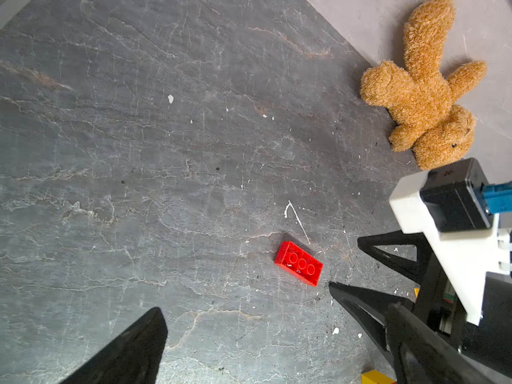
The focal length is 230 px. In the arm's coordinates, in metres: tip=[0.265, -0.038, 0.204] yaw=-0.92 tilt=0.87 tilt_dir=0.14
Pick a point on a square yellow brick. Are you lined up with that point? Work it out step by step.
Square yellow brick: pixel (375, 380)
Where the gripper would land if it went straight down: (193, 282)
Offset right in the image ≈ 0.265 m
Offset up in the image ≈ -0.140 m
Image right, in the arm's axes = (cos(yaw), sin(yaw)) = (cos(-0.92), sin(-0.92)) = (0.606, -0.796)
Image up, in the arm's axes = (-sin(yaw), cos(yaw)) = (0.796, 0.606)
Move = offset right · image right + offset up · image up = 0.265 · (0.606, -0.796) + (-0.140) · (0.796, 0.606) = (0.049, -0.296) m
Target = tip + move = (0.265, -0.038) + (0.049, -0.296) = (0.314, -0.334) m
Length of the move = √(0.049² + (-0.296)²) = 0.300 m
Lined up (within 0.02 m)? 0.300 ≥ 0.02, so no
